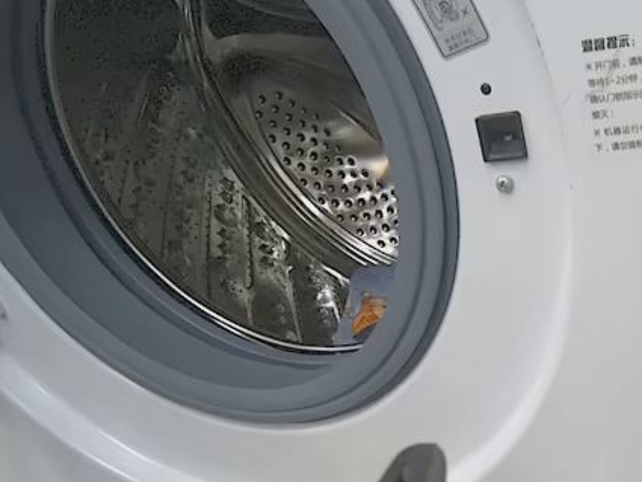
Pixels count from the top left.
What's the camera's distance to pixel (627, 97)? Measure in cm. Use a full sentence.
The range from the camera to pixel (627, 97) is 28.2 centimetres.

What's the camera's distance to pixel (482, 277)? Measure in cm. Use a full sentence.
The range from the camera to pixel (482, 277) is 37.4 centimetres.

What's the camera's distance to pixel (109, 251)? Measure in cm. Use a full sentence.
The range from the camera to pixel (109, 251) is 57.7 centimetres.

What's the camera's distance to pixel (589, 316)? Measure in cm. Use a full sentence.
The range from the camera to pixel (589, 316) is 32.9 centimetres.

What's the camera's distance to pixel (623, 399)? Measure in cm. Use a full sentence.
The range from the camera to pixel (623, 399) is 33.8 centimetres.

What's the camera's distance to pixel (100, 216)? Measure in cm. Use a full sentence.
The range from the camera to pixel (100, 216) is 58.4 centimetres.

